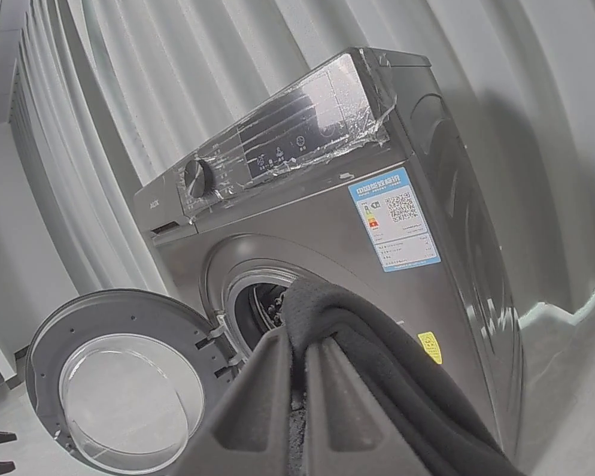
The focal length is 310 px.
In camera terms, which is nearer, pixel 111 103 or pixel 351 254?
pixel 351 254

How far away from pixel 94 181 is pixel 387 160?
1999 mm

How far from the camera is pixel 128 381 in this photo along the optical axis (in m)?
0.58

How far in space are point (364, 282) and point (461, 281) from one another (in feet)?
0.38

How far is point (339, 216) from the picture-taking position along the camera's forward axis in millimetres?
361

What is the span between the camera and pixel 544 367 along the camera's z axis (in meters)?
0.70

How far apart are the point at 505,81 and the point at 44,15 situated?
2.65 metres

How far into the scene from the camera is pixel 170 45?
1.05 meters

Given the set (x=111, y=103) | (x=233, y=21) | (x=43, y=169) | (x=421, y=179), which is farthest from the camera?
(x=43, y=169)

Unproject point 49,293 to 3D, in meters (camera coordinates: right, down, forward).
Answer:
(-3.121, 0.865, 3.380)

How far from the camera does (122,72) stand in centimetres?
126.5

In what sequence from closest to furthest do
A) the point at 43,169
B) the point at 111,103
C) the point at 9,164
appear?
the point at 111,103, the point at 43,169, the point at 9,164

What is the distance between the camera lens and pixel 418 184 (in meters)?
0.30

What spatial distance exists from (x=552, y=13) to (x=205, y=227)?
0.92 meters

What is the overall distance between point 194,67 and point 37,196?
11.642 ft

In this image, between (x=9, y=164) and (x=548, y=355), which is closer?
(x=548, y=355)

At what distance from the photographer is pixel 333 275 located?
0.42 metres

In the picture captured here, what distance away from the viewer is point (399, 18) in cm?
64.4

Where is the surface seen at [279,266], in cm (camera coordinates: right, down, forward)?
(-2.6, 4.3, 48.1)

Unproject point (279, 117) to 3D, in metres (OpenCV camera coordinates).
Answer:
(-0.020, -0.139, 0.343)

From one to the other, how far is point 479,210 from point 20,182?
486.3 cm

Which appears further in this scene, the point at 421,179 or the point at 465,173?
the point at 465,173

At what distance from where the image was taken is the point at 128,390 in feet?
1.88
